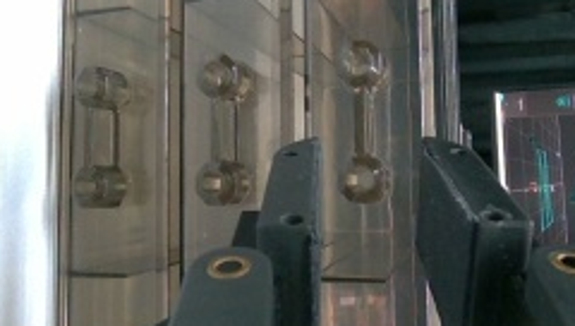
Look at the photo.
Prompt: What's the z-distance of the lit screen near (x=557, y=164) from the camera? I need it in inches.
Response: Its depth is about 59.6 in.

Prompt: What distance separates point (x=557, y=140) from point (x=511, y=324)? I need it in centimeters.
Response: I'd say 164.7 cm.

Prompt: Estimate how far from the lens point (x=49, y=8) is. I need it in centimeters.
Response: Close to 14.5 cm.

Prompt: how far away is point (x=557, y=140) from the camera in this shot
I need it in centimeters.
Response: Maybe 151.7 cm.

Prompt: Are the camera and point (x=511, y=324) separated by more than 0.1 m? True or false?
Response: false

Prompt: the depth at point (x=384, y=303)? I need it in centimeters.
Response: It's 9.7 cm away.

